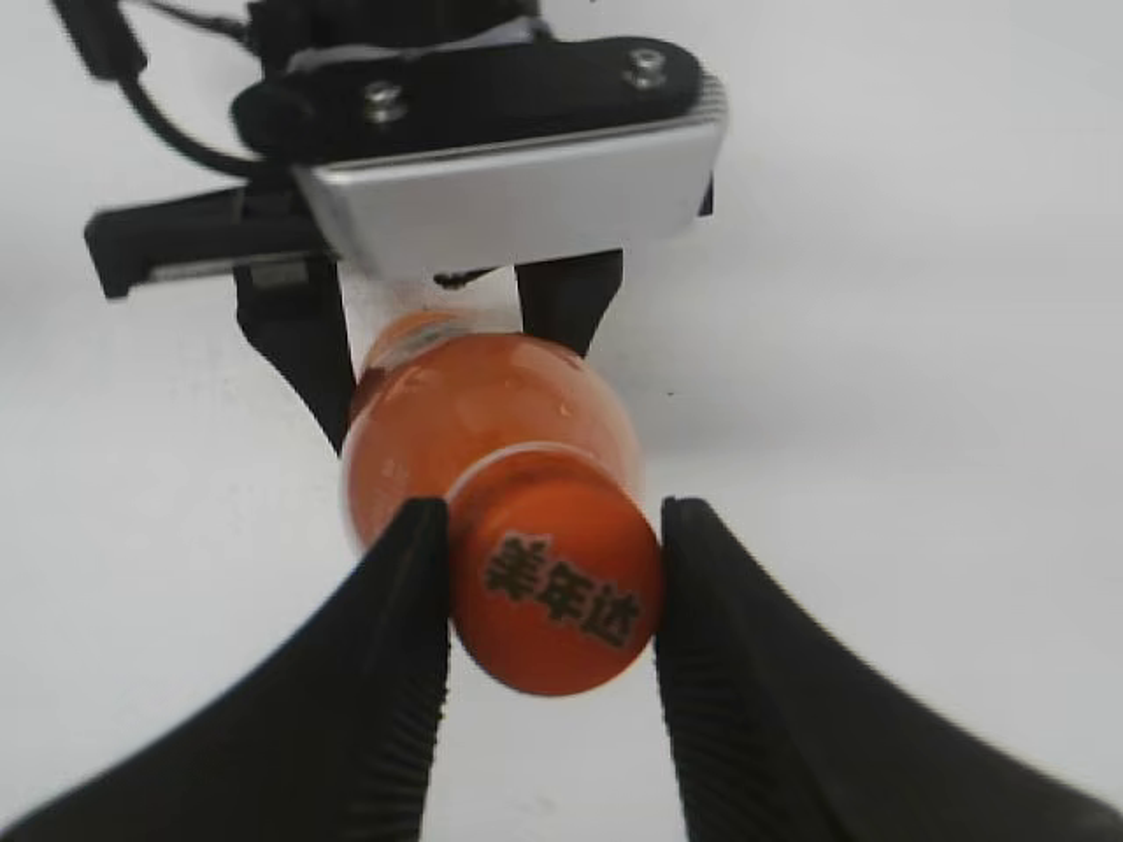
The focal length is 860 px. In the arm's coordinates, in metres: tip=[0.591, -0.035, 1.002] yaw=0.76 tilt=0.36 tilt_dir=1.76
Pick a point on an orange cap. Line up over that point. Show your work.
Orange cap: pixel (558, 592)
Going straight down, the gripper lands at: (557, 569)
Offset right in the picture ~ -0.003 m
Offset up in the picture ~ 0.001 m
Picture right, in the arm's axes = (cos(yaw), sin(yaw)) = (cos(0.76), sin(0.76)) = (0.725, 0.689)
Picture up, in the arm's axes = (-sin(yaw), cos(yaw)) = (-0.689, 0.725)
Move = offset right * picture right + offset up * picture up = -0.003 * (0.725, 0.689) + 0.001 * (-0.689, 0.725) = (-0.003, -0.001) m
Goal = tip + move = (0.591, -0.035) + (-0.003, -0.001) = (0.588, -0.036) m
Distance to move = sqrt((-0.003)**2 + (-0.001)**2) = 0.003 m
Lined up to begin with (within 0.02 m)? 0.003 < 0.02, so yes
